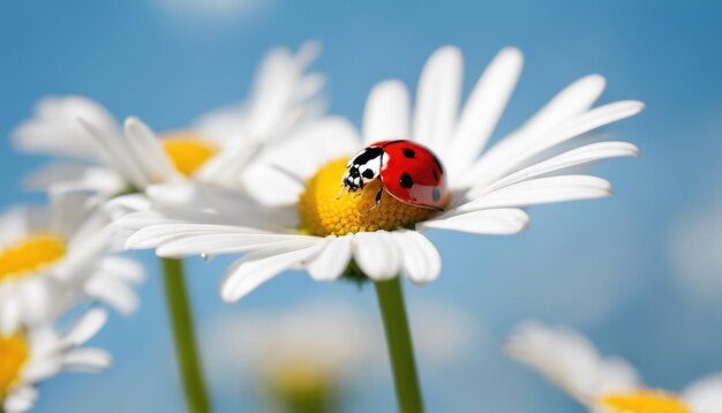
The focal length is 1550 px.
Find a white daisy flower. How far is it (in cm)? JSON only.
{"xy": [391, 222], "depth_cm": 10.9}
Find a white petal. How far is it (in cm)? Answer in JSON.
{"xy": [548, 140], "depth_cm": 10.8}
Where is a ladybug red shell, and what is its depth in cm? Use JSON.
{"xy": [400, 173], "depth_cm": 10.7}
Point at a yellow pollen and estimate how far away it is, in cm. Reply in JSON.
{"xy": [351, 205], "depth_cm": 11.0}
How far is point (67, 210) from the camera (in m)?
0.138
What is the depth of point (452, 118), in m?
0.127
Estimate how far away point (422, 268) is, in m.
0.092
